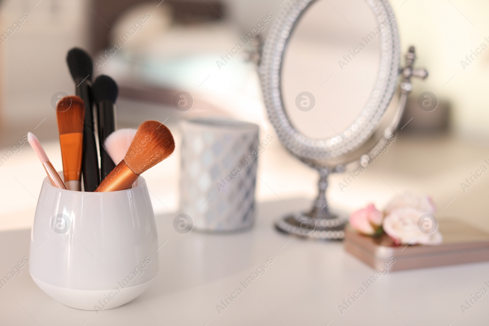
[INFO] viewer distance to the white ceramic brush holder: 0.45 m
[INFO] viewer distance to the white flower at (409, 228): 0.58 m
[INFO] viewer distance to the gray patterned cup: 0.63 m
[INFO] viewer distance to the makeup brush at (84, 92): 0.50 m
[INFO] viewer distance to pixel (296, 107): 0.67 m
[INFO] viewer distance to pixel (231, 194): 0.63 m
